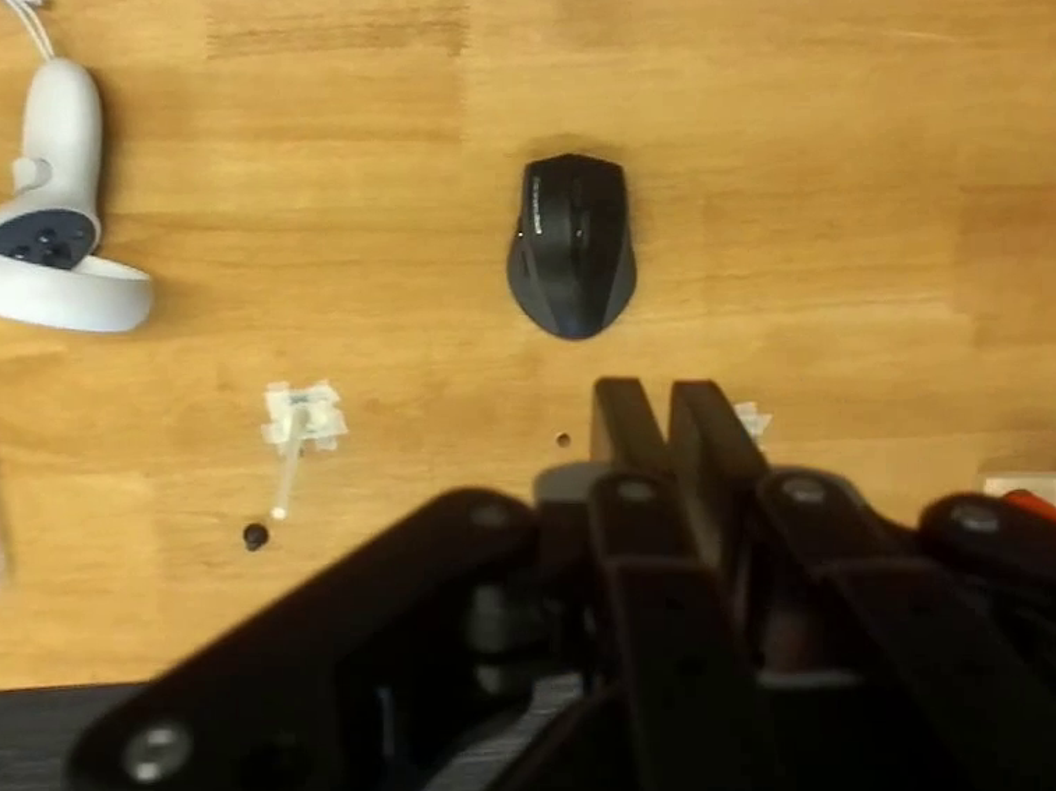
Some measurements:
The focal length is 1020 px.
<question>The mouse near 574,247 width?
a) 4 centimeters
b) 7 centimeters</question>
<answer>b</answer>
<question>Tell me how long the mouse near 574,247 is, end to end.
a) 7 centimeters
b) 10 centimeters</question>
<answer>b</answer>
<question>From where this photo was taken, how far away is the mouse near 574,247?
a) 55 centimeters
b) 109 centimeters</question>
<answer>a</answer>
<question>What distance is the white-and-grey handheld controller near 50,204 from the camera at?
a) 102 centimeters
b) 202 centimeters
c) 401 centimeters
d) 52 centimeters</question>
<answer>d</answer>
